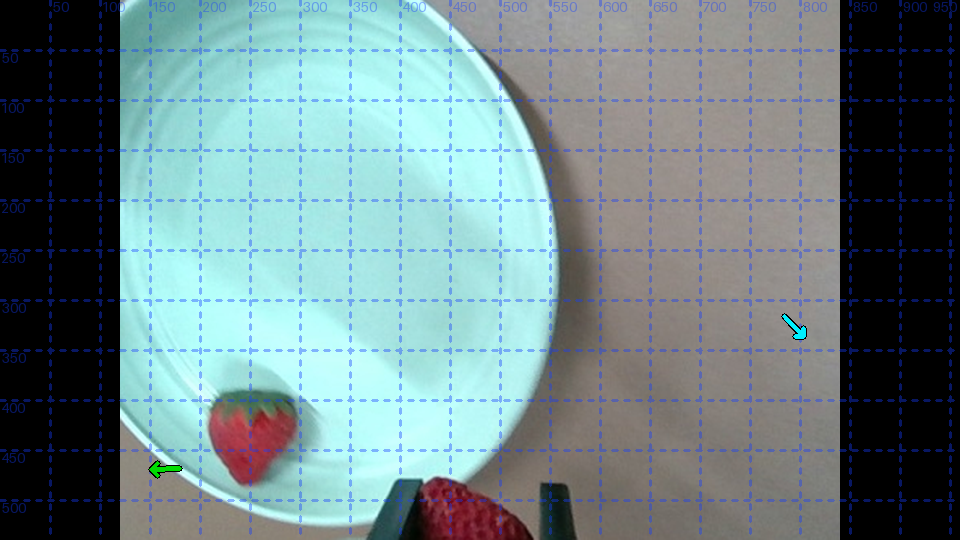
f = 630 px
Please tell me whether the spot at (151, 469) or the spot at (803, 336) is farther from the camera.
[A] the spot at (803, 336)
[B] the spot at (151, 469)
B
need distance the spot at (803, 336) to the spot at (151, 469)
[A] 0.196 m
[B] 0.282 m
B
